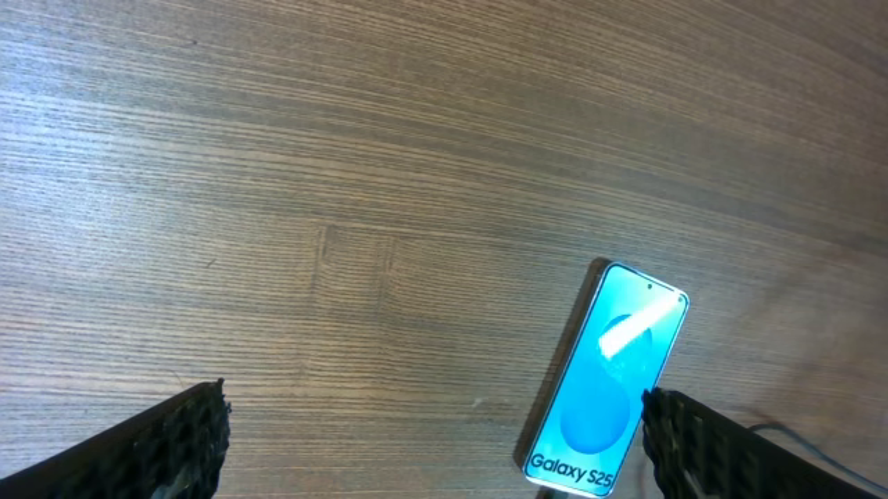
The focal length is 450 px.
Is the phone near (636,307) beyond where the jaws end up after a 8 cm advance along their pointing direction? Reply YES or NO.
YES
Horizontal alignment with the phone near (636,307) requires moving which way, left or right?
right
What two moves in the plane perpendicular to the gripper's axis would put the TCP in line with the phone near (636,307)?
right: 12.3 cm and down: 8.6 cm
